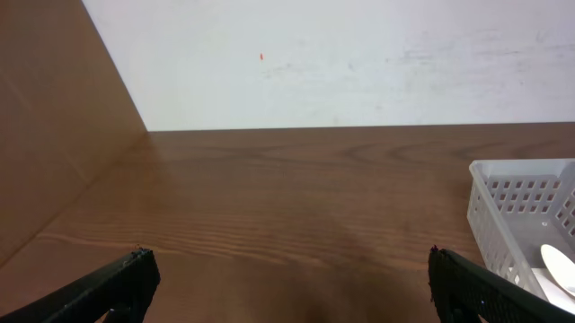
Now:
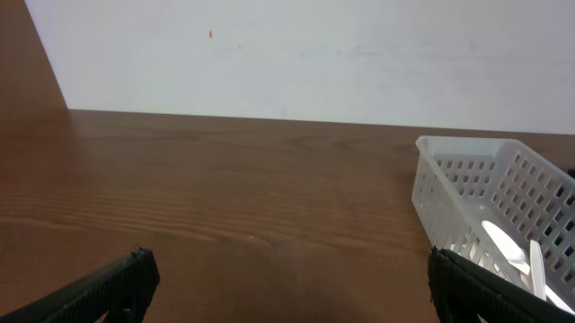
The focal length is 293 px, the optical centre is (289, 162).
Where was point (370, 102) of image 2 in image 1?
[423, 104]
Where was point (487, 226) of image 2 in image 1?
[545, 250]
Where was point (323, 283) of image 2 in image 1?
[382, 305]
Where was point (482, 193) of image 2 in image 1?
[544, 209]
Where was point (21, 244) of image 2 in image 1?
hidden
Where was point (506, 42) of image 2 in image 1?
out of view
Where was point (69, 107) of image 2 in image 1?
[148, 129]
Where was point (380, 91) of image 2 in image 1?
[433, 93]
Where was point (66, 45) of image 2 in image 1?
[140, 80]
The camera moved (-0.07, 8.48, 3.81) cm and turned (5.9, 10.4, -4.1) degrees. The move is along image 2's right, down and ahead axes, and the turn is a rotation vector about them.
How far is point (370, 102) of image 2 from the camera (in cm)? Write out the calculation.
Match in image 1: (423, 104)
Lens distortion: small
With the camera's turn undone = (423, 104) rotated by (-5.9, -10.4, 4.1) degrees = (364, 145)
Parallax in y = 145 − 102 = 43 px
Pixels from centre = 145 − 162 = -17 px
Depth = (focal length × move down − pixels from centre × move ahead) ÷ parallax = (293 × 8.48 − (-17) × 3.81) ÷ 43 = (2484.64 − (-64.77)) ÷ 43 = 2549.41 ÷ 43 = 59.3 cm
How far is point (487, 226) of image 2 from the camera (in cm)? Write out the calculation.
Match in image 1: (545, 250)
Lens distortion: small
With the camera's turn undone = (545, 250) rotated by (-5.9, -10.4, 4.1) degrees = (463, 286)
Parallax in y = 286 − 226 = 60 px
Pixels from centre = 286 − 162 = 124 px
Depth = (focal length × move down − pixels from centre × move ahead) ÷ parallax = (293 × 8.48 − 124 × 3.81) ÷ 60 = (2484.64 − 472.44) ÷ 60 = 2012.2 ÷ 60 = 33.5 cm
